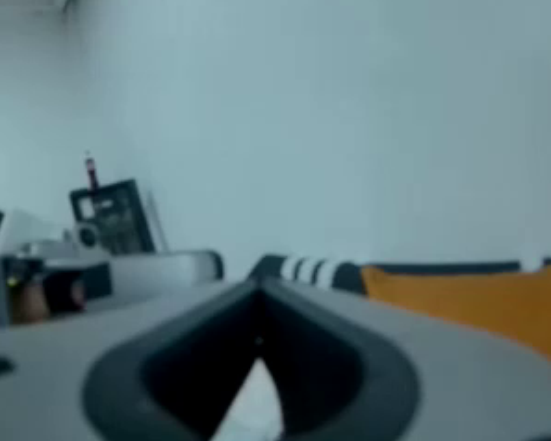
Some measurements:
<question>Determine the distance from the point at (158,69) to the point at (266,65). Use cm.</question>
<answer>64 cm.</answer>
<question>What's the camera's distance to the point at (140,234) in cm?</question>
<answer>143 cm.</answer>
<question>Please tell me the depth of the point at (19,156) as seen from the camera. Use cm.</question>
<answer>157 cm.</answer>
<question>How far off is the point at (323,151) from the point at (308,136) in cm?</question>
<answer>6 cm.</answer>
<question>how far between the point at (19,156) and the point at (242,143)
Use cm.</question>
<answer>192 cm.</answer>
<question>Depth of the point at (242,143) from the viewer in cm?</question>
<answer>87 cm.</answer>
